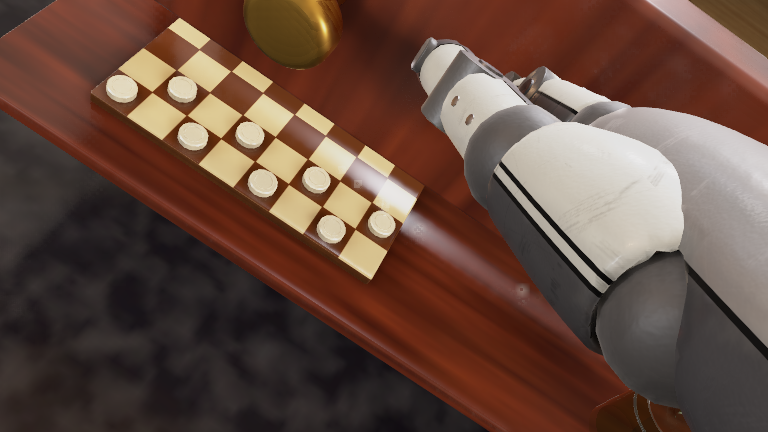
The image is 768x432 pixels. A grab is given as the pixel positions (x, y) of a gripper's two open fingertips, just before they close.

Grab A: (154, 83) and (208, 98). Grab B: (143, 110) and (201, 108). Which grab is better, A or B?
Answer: A

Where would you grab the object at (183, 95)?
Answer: [[156, 84], [205, 98]]

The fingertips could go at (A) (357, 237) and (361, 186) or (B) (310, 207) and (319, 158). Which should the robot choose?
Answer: B

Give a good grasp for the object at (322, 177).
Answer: [[294, 169], [335, 194]]

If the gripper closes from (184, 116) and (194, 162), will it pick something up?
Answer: Yes

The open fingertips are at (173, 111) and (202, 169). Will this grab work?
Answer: Yes

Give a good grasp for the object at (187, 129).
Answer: [[166, 131], [218, 146]]

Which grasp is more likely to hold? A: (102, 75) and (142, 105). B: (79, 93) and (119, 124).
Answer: A

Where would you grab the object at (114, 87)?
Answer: [[93, 86], [149, 96]]

